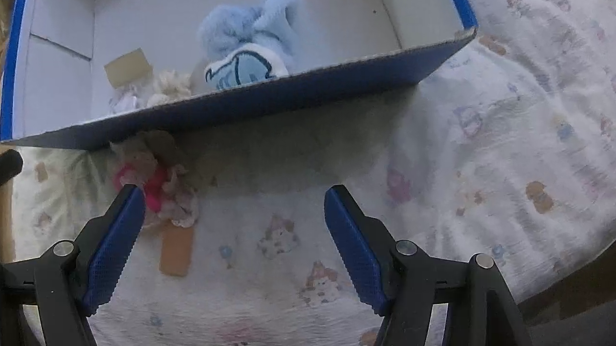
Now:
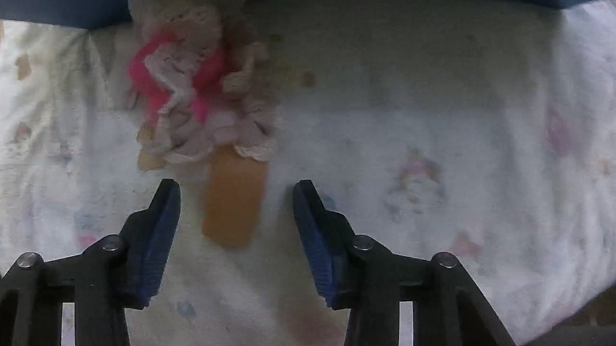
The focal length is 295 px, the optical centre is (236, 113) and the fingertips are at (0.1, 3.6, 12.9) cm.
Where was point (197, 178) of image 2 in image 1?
[155, 239]
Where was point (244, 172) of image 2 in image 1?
[180, 233]
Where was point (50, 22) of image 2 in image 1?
[61, 147]
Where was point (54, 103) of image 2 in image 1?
[68, 200]
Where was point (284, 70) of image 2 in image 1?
[199, 176]
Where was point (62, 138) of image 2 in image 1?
[75, 222]
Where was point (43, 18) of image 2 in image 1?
[60, 146]
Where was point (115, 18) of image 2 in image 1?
[105, 146]
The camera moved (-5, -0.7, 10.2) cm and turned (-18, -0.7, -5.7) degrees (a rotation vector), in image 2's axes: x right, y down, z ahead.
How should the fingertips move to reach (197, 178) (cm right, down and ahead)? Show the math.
Same point in image 1: (155, 239)
Lens distortion: too large to triangulate
Depth by eye ~ 13.9 cm
Right of the camera ~ -1.9 cm
Down from the camera ~ 3.2 cm
From the fingertips = (right, down, depth) - fingertips = (-1.9, 3.2, 13.9) - (0.1, 3.6, 12.9) = (-2.0, -0.4, 1.0) cm
If I closed now, would that point be between the fingertips? maybe
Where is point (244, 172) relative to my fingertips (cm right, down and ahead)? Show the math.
Same point in image 1: (180, 233)
Lens distortion: too large to triangulate
Depth by eye ~ 13.0 cm
Right of the camera = (x - centre x) * depth / focal length = (244 - 236) * 13.0 / 295 = 0.4 cm
Down from the camera = (y - centre y) * depth / focal length = (172 - 113) * 13.0 / 295 = 2.6 cm
From the fingertips = (right, down, depth) - fingertips = (0.4, 2.6, 13.0) - (0.1, 3.6, 12.9) = (0.3, -1.0, 0.1) cm
If I closed now, would that point be between the fingertips? yes
